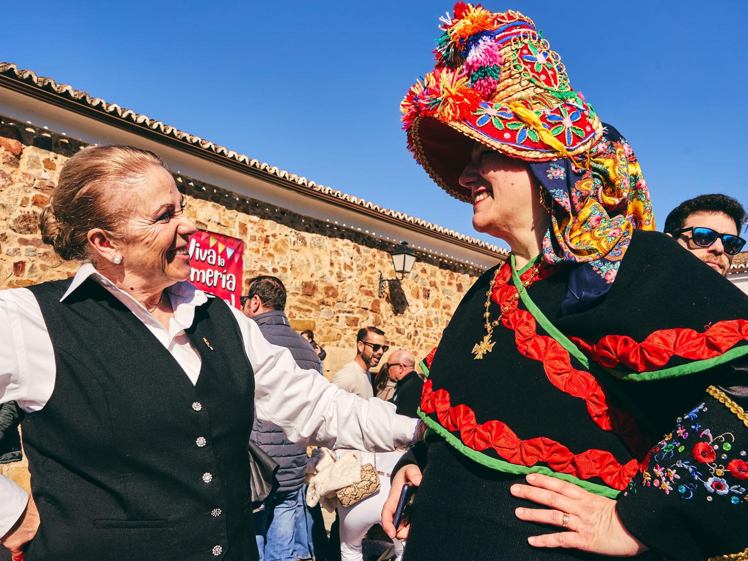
Determine the distance from the white trousers at (357, 531) to the black sunglasses at (711, 237). In cm, please. Use a full sentence.
In the real scene, the white trousers at (357, 531) and the black sunglasses at (711, 237) are separated by 152 cm, point to point.

What is the longest dimension of the elaborate embroidered hat at (528, 128)? In cm, please. Use a full sentence.
Along its longest axis, the elaborate embroidered hat at (528, 128) measures 42 cm.

Depth reading at the elaborate embroidered hat at (528, 128)? In cm, please. Use a full sentence.
The elaborate embroidered hat at (528, 128) lies at roughly 121 cm from the camera.

